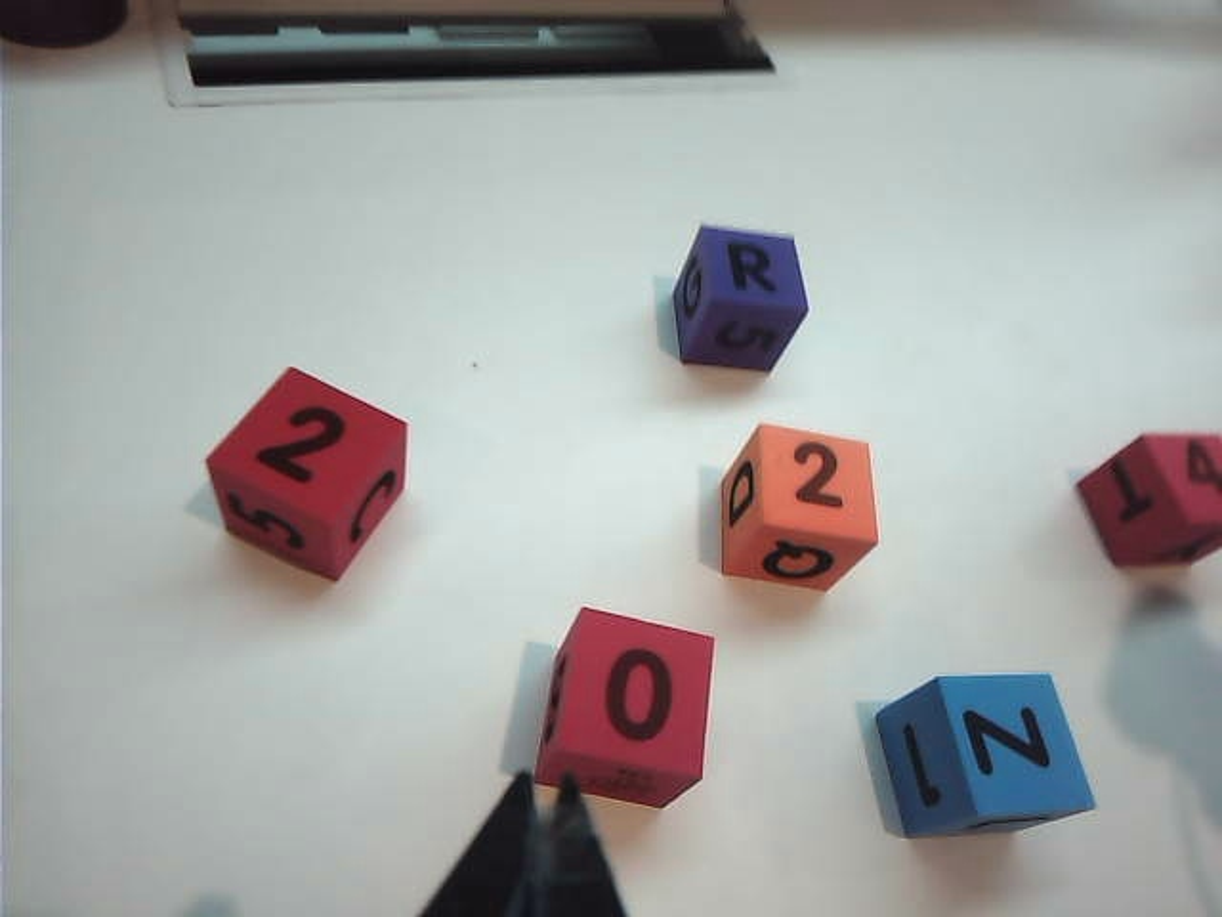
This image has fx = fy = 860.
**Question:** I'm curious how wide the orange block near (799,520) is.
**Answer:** approx. 0.069 m

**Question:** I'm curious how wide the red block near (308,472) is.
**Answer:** approx. 0.066 m

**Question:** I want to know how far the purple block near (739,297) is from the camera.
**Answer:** approx. 0.411 m

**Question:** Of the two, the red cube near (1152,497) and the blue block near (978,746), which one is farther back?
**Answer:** the red cube

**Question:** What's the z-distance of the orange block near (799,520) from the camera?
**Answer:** approx. 0.349 m

